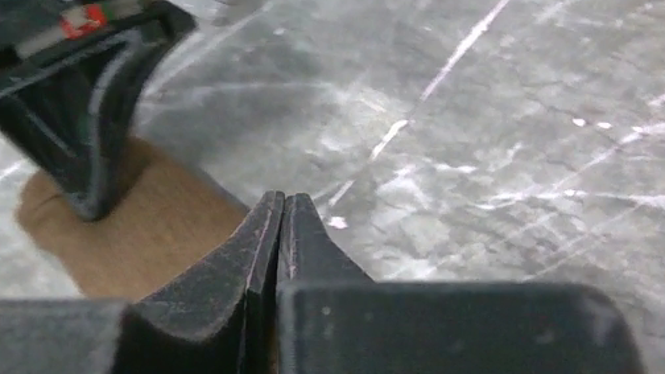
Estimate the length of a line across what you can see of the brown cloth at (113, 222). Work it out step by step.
Physical span ≈ 7.8 cm
Edges: (66, 267), (177, 162)
Span in the image = √((177 − 66)² + (267 − 162)²) = 153 px
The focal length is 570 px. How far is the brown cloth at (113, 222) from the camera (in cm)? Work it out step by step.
Depth = focal length × physical span ÷ span in the image = 570 × 7.8 ÷ 153 = 29.1 cm
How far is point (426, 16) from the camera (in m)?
0.32
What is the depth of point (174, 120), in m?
0.34
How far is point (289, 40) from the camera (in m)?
0.34
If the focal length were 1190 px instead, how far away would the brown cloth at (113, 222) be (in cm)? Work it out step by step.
Depth = focal length × physical span ÷ span in the image = 1190 × 7.8 ÷ 153 = 60.7 cm
